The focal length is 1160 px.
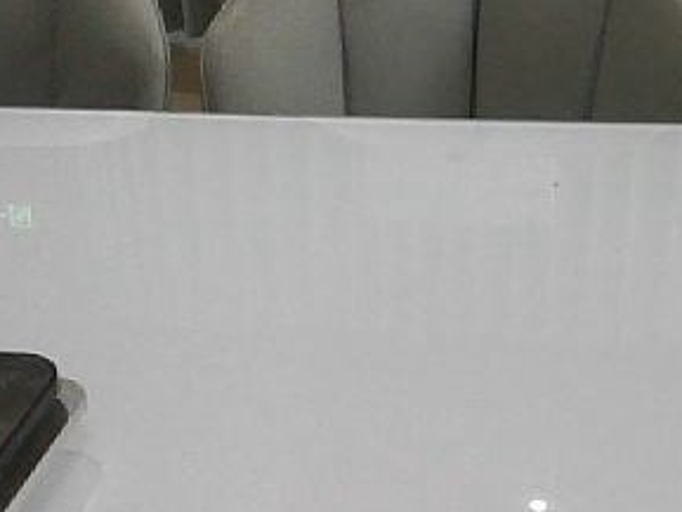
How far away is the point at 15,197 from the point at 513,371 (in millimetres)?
367

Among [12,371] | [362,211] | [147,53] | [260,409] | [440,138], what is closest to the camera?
[12,371]

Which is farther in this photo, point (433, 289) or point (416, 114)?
point (416, 114)

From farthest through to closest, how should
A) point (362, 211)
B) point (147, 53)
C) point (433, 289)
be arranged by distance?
point (147, 53) > point (362, 211) > point (433, 289)

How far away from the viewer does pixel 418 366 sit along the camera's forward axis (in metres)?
0.531

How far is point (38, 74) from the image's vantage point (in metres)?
1.179

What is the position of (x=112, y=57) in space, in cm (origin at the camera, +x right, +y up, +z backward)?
(-20.9, 18.1, -110.8)

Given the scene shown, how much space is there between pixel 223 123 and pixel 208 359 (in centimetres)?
36.9

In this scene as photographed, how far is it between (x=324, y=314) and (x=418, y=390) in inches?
3.49

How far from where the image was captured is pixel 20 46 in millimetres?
1184

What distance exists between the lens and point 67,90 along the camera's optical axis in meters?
1.159

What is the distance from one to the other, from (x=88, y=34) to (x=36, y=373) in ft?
2.389

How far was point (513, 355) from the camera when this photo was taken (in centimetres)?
53.7

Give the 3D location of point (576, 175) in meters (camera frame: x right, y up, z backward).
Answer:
(0.155, 0.053, -0.759)

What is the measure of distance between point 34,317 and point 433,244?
8.63 inches

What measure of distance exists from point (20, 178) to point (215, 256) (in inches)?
7.48

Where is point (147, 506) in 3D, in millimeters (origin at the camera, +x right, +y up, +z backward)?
(-72, -94, -435)

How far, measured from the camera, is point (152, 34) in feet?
3.562

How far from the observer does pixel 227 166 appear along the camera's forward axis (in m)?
0.791

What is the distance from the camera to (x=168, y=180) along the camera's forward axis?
76.9 cm

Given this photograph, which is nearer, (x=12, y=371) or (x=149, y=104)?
(x=12, y=371)

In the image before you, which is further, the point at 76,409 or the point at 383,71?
the point at 383,71

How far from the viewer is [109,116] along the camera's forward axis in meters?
0.896
